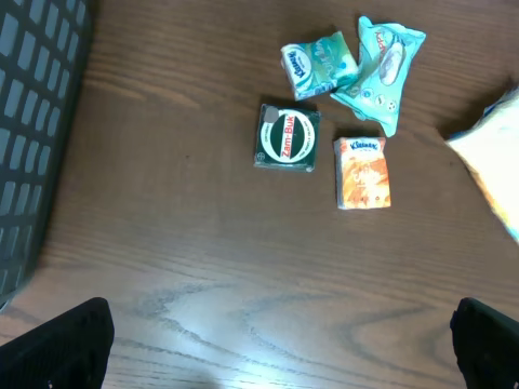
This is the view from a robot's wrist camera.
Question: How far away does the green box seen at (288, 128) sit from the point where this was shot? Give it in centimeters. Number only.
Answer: 36.2

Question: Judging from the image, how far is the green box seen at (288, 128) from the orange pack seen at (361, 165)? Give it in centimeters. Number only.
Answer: 8.4

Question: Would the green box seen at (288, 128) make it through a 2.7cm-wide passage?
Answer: no

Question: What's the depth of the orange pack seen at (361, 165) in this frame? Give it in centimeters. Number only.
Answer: 35.6

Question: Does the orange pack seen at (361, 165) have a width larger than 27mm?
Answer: yes

